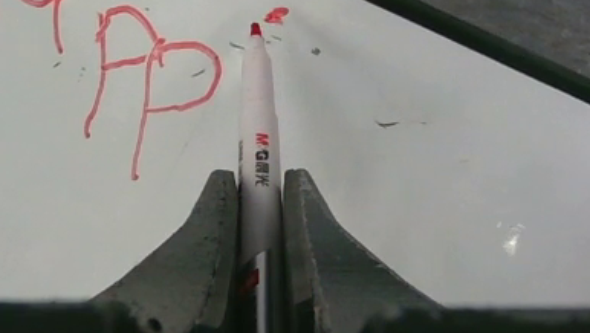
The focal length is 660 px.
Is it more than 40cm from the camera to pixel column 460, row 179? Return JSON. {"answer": false}
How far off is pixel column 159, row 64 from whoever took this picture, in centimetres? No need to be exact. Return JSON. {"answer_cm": 22}
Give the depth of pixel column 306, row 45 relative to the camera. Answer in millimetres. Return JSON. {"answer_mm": 202}
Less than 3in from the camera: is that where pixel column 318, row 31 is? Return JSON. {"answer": false}
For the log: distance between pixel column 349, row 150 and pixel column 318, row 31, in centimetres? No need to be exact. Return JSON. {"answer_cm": 4}
